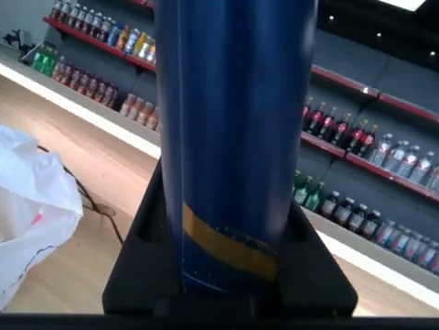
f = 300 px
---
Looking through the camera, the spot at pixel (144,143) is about 1.8 feet away.
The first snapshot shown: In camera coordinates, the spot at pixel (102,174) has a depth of 2.0 feet.
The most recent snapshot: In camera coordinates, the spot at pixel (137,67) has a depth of 7.2 feet.
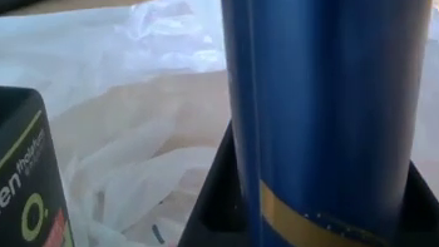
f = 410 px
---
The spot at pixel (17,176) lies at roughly 0.4 feet from the camera.
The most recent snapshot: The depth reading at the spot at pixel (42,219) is 0.5 feet.
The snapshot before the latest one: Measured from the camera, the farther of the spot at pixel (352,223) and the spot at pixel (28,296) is the spot at pixel (352,223).
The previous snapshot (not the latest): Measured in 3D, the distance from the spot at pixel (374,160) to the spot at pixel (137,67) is 5.7 feet.
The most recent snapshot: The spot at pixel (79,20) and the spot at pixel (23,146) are 0.3 feet apart.
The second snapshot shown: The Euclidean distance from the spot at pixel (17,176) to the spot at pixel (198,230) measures 0.3 feet.
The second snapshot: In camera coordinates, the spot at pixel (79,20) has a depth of 0.7 feet.
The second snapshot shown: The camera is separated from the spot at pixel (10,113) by 0.4 feet.
